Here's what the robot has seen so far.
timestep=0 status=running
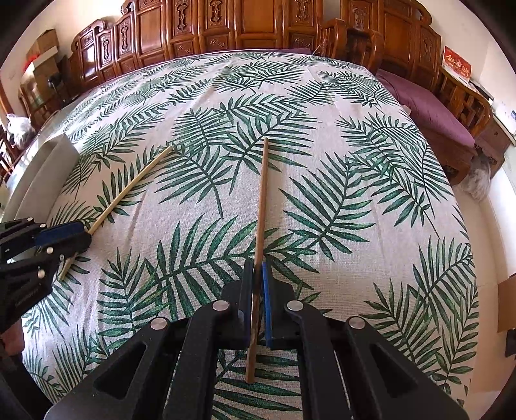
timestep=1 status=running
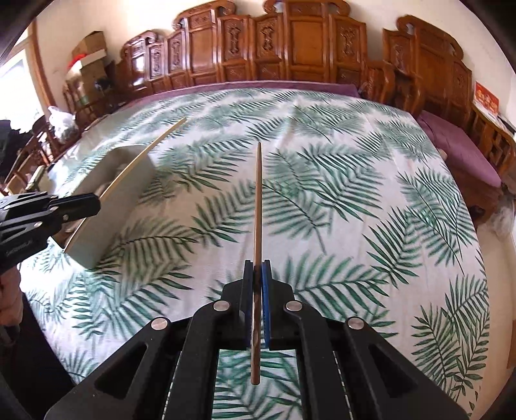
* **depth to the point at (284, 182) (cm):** 25.5
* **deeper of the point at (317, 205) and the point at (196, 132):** point at (196, 132)
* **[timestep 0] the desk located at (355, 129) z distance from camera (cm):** 20.5
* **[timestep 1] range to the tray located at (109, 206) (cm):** 21.2
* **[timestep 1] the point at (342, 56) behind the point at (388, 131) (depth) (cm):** 43.5
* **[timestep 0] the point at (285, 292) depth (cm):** 9.3
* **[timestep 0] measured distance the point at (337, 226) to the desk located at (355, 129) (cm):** 14.3
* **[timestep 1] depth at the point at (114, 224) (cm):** 22.5
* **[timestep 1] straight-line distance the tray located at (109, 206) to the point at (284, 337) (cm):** 26.0
